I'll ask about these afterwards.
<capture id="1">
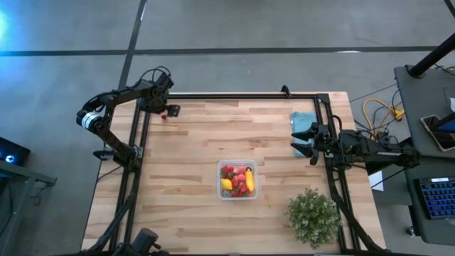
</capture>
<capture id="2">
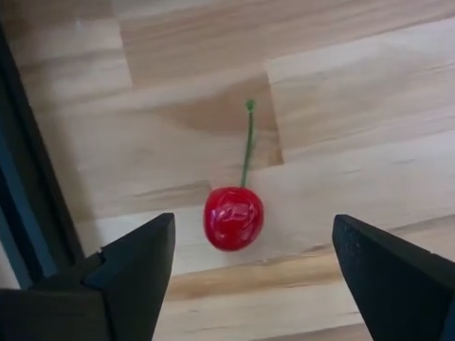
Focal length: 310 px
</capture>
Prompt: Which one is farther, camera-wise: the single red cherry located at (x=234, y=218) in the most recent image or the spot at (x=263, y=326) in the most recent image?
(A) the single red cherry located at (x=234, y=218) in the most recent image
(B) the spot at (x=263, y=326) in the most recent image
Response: B

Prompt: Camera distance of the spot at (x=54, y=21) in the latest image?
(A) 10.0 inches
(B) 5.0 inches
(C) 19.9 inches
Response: B

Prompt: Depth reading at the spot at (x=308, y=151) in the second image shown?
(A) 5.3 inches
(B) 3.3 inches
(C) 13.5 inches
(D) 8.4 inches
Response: A

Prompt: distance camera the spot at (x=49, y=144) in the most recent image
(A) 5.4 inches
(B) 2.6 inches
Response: A

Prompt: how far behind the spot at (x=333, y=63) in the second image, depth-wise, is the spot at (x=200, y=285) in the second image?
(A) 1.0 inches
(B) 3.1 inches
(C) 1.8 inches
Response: A

